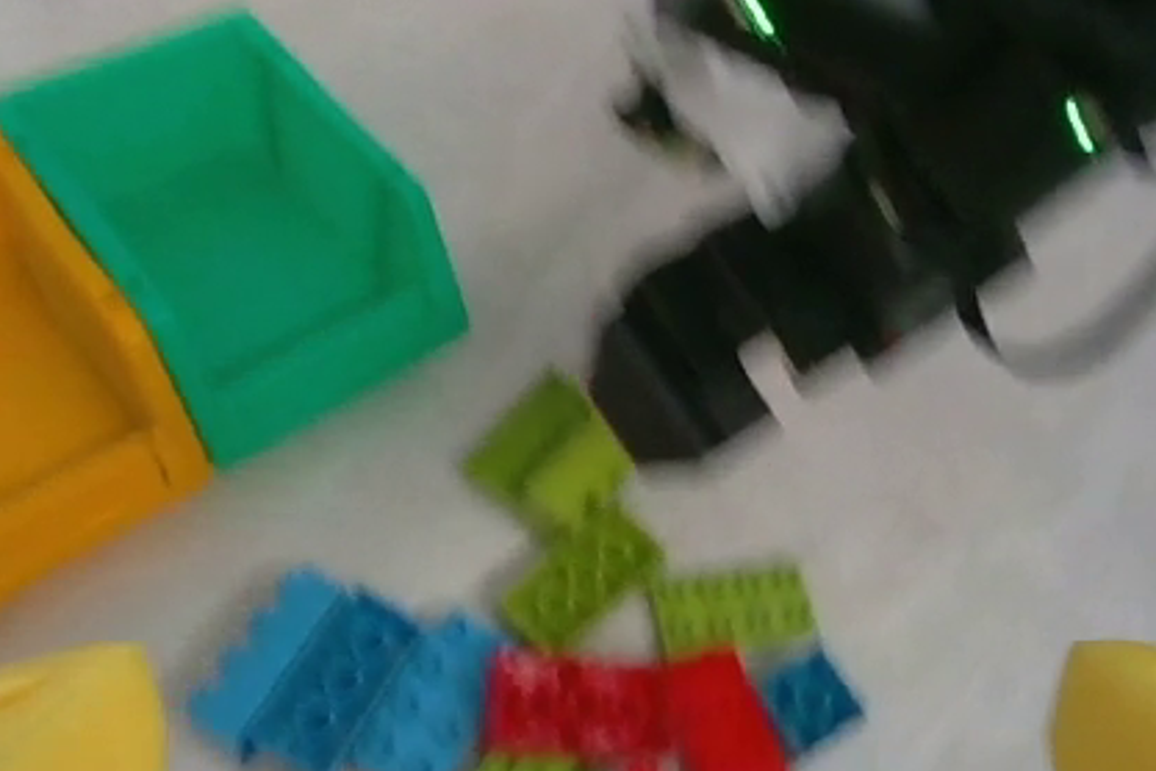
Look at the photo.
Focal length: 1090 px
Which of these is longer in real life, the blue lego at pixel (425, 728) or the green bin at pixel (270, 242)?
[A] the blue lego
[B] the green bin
[B] the green bin

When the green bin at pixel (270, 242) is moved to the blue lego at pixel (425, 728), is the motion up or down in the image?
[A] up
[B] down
[B] down

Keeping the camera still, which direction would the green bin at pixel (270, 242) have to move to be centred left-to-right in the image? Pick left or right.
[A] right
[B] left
[A] right

